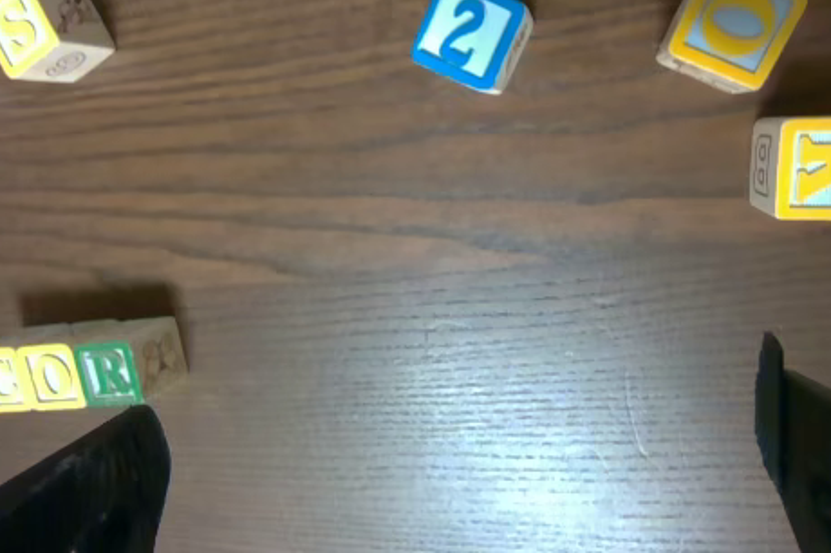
Query: How far is the yellow block near (13,22) laterally from where the fingertips are? Answer in centimetres.
Result: left by 16.8
Query: How much does the wrist need to advance for the fingertips to be even with the yellow block near (13,22)? Answer in centimetres. Leave out the unit.
Result: 16.4
Query: In the wrist camera image, does the gripper need to move up or down to point straight at the yellow block near (13,22)?
Result: up
